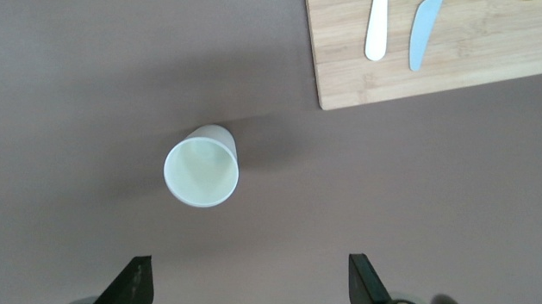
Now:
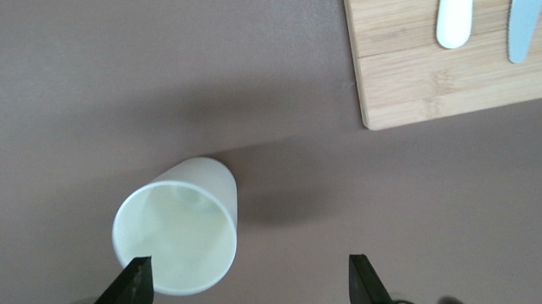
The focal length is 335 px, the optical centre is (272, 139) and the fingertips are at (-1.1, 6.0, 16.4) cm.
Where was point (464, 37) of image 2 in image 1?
[382, 53]
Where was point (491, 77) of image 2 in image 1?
[399, 78]
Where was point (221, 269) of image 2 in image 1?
[228, 191]
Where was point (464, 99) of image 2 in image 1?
[383, 92]
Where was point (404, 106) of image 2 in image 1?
[345, 95]
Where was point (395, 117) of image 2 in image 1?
[339, 102]
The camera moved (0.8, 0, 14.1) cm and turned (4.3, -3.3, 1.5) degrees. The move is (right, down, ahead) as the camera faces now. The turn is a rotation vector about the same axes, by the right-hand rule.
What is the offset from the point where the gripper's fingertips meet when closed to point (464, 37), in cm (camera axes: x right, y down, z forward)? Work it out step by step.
In image 1: (382, 53)
Lens distortion: small
Without the rotation = (382, 53) rotated by (-4.3, 3.3, -1.5) degrees = (400, 75)
Disparity in x = 400 − 464 = -64 px
Pixels from centre = 400 − 272 = 128 px
Depth = (focal length × move right − pixels from centre × move ahead) / disparity = (335 × 0.8 − 128 × 14.1) / (-64) = (268 − 1804.8) / (-64) = -1536.8 / (-64) = 24.0 cm
Right of the camera ≈ 13.9 cm
Down from the camera ≈ -7.4 cm
Offset = (right, down, depth) − fingertips = (13.9, -7.4, 24.0) − (-1.1, 6.0, 16.4) = (15.0, -13.4, 7.6) cm
Would the fingertips close on that exact spot? no
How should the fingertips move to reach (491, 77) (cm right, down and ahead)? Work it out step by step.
In image 1: (399, 78)
Lens distortion: small
Without the rotation = (399, 78) rotated by (-4.3, 3.3, -1.5) degrees = (419, 99)
Disparity in x = 419 − 491 = -72 px
Pixels from centre = 419 − 272 = 147 px
Depth = (focal length × move right − pixels from centre × move ahead) / disparity = (335 × 0.8 − 147 × 14.1) / (-72) = (268 − 2072.7) / (-72) = -1804.7 / (-72) = 25.1 cm
Right of the camera ≈ 16.7 cm
Down from the camera ≈ -4.7 cm
Offset = (right, down, depth) − fingertips = (16.7, -4.7, 25.1) − (-1.1, 6.0, 16.4) = (17.8, -10.7, 8.7) cm
Would the fingertips close on that exact spot? no
